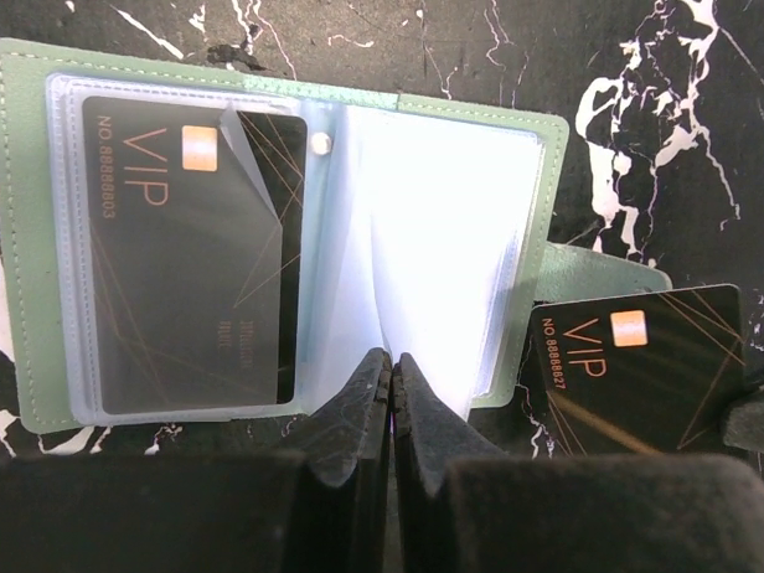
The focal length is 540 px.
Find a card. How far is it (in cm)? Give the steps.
Pixel: (643, 350)
Edge pixels: (546, 386), (742, 369)
Size in pixels = √((742 − 546)² + (386 − 369)²) = 197 px
True size ≈ 5.3 cm
Depth = focal length × true size / size in pixels = 540 × 5.3 / 197 = 14.5 cm
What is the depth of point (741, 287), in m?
0.226
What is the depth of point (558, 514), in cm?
3.1
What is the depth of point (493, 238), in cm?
17.7
